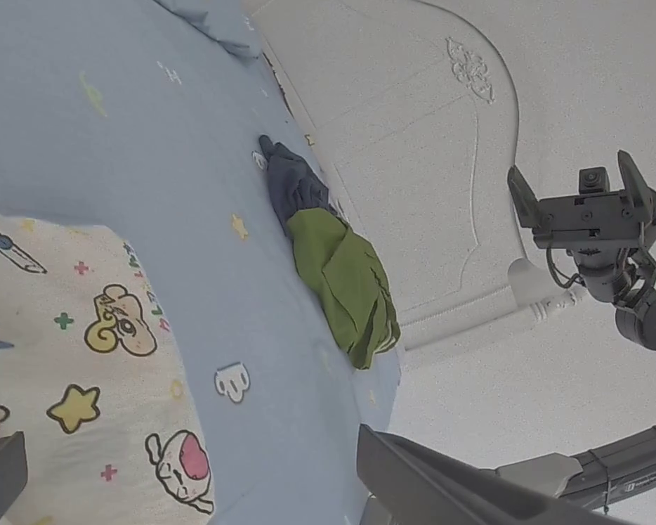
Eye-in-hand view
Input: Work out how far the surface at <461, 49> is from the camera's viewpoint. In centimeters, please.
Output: 105.8 centimeters.
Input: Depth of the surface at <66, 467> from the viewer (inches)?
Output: 4.2 inches.
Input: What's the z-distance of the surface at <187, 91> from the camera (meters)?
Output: 0.469 meters.
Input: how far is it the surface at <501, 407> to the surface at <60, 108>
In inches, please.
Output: 43.9 inches.
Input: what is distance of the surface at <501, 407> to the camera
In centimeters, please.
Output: 95.2 centimeters.
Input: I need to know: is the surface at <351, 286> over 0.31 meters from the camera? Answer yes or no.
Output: Yes.
